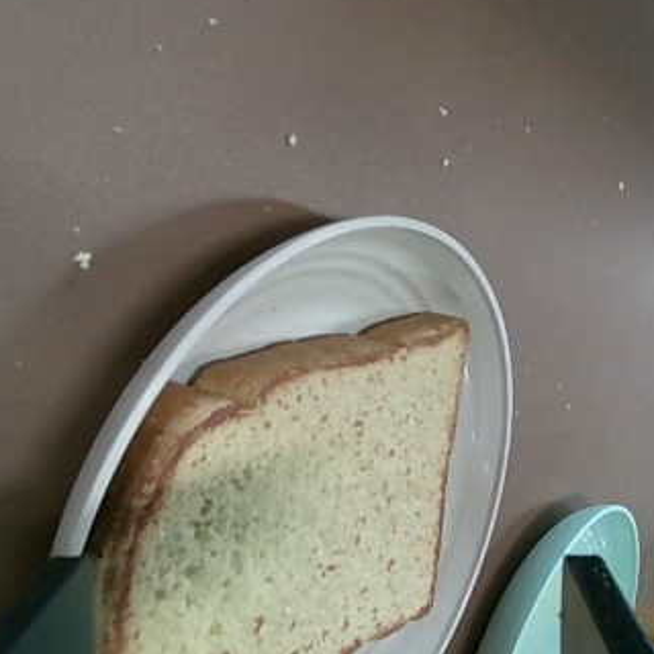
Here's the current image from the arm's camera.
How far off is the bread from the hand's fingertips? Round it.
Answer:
6cm
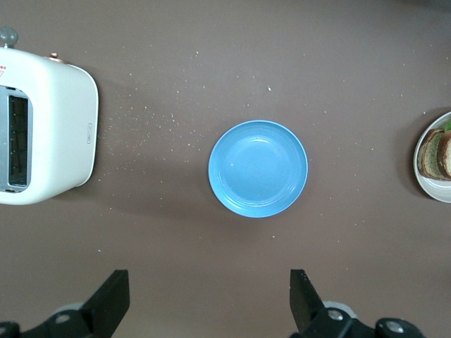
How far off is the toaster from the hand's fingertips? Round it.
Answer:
36cm
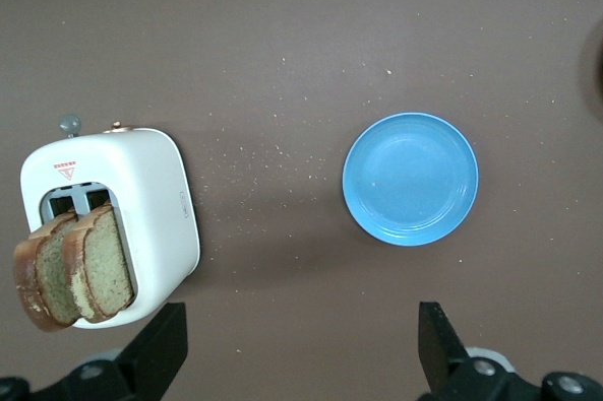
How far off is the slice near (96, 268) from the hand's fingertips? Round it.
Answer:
32cm
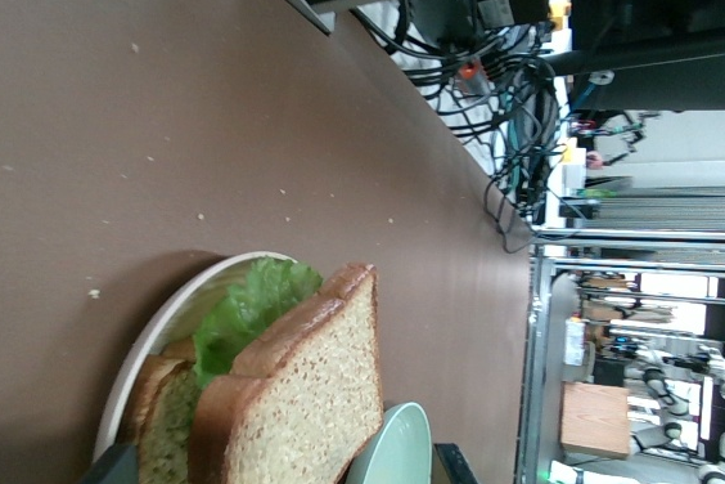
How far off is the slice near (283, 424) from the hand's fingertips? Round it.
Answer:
5cm
